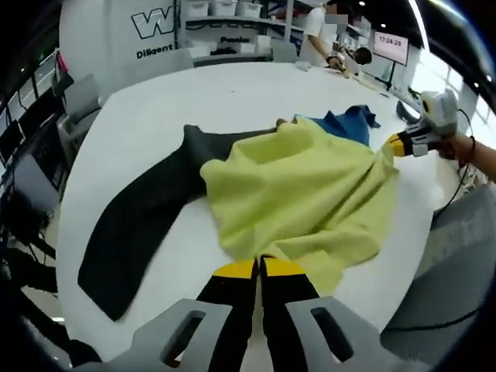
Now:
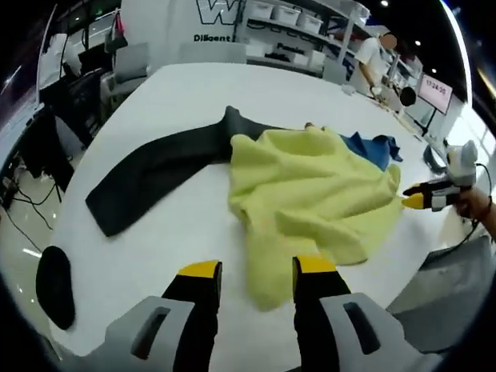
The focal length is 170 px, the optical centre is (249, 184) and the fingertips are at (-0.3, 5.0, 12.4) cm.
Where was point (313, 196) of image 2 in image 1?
[307, 205]
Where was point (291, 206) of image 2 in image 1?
[288, 225]
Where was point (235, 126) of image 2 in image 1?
[199, 148]
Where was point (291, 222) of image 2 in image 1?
[295, 243]
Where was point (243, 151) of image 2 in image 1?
[217, 180]
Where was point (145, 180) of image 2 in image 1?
[128, 242]
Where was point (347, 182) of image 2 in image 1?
[337, 174]
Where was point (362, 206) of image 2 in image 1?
[361, 196]
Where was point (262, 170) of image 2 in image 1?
[244, 194]
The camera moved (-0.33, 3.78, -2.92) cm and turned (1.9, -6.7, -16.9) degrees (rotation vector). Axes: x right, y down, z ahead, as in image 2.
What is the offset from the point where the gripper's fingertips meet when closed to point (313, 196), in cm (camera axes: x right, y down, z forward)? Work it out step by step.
In image 1: (307, 205)
Lens distortion: small
Corrected for the turn = (307, 205) rotated by (-1.9, 6.7, 16.9) degrees = (320, 232)
Shift in y = 232 - 196 = 36 px
Pixels from centre = 232 - 184 = 48 px
Depth = (focal length * move down - pixels from centre * move ahead) / shift = (170 * 3.78 - 48 * (-2.92)) / 36 = (642.6 - (-140.16)) / 36 = 782.76 / 36 = 21.7 cm
Right of the camera: about 8.6 cm
Down from the camera: about 1.6 cm
From the fingertips = (right, down, depth) - fingertips = (8.6, 1.6, 21.7) - (-0.3, 5.0, 12.4) = (8.9, -3.4, 9.3) cm
Is that point where the fingertips would close? no
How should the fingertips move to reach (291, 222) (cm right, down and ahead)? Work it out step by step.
In image 1: (295, 243)
Lens distortion: too large to triangulate
Estimated depth: about 17.3 cm
Right of the camera: about 4.5 cm
Down from the camera: about 4.0 cm
From the fingertips = (right, down, depth) - fingertips = (4.5, 4.0, 17.3) - (-0.3, 5.0, 12.4) = (4.8, -1.0, 4.9) cm
Is that point where the fingertips would close? no
